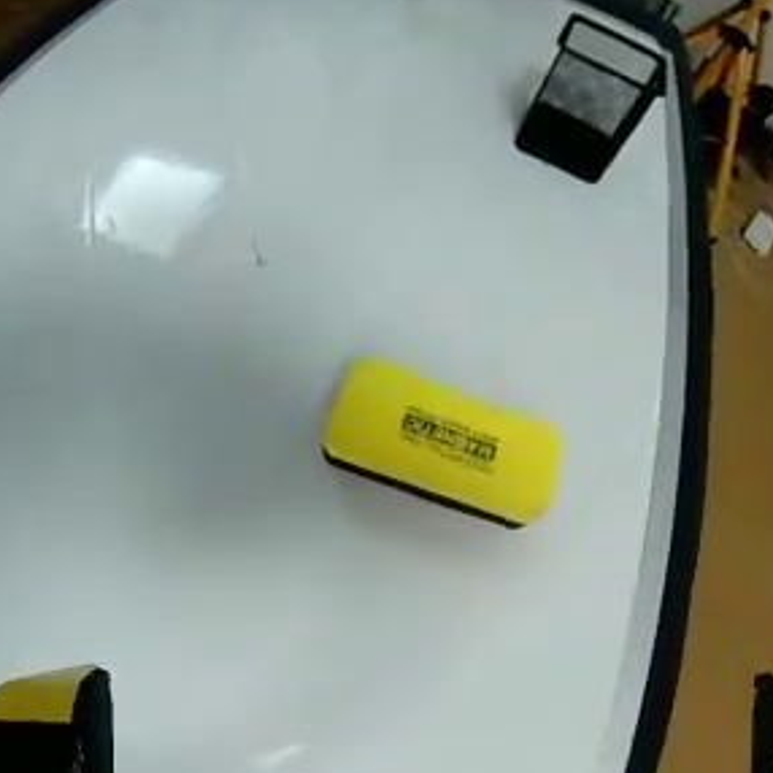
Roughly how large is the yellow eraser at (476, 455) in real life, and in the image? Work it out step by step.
True size ≈ 10.8 cm
Edge pixels: (337, 403), (554, 485)
Size in pixels = √((554 - 337)² + (485 - 403)²) = 232 px
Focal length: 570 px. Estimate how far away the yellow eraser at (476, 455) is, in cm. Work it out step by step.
Distance = focal length · true size / size in pixels = 570 · 10.8 / 232 = 26.5 cm
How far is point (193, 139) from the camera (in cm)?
32.6
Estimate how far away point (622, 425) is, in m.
0.316
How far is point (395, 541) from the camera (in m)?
0.264
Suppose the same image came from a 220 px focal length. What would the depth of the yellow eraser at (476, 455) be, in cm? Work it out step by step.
Distance = focal length · true size / size in pixels = 220 · 10.8 / 232 = 10.2 cm
